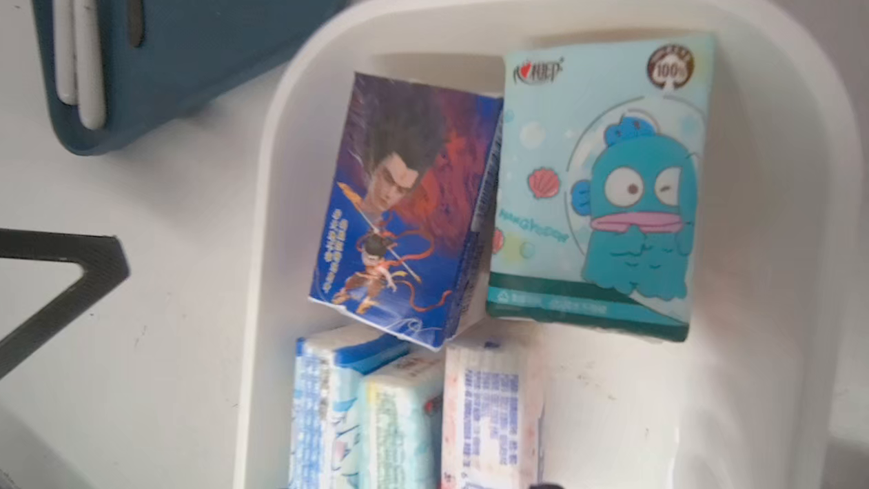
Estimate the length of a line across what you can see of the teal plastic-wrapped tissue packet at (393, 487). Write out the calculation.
Physical size ≈ 2.5 cm
Edges: (363, 487), (440, 488)
Apparent size = √((440 − 363)² + (488 − 487)²) = 77 px
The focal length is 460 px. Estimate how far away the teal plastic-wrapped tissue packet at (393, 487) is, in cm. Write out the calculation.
Depth = focal length × physical size / apparent size = 460 × 2.5 / 77 = 14.9 cm
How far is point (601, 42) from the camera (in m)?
0.13
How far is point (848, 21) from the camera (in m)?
0.14
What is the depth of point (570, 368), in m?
0.18
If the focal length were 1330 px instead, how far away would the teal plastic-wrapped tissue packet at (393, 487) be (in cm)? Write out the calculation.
Depth = focal length × physical size / apparent size = 1330 × 2.5 / 77 = 43.2 cm
